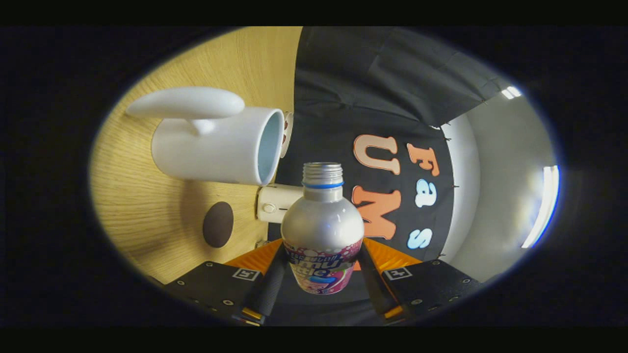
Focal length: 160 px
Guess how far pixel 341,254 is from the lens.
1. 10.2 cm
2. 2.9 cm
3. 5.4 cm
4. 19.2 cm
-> 1
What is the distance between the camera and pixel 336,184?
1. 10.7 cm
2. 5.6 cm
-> 1
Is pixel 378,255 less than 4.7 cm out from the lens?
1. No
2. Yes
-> 1
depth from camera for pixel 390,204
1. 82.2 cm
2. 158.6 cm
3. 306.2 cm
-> 1
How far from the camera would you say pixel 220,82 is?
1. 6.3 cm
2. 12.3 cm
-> 2
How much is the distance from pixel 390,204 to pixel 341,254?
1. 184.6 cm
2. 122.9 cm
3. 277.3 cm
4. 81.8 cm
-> 4
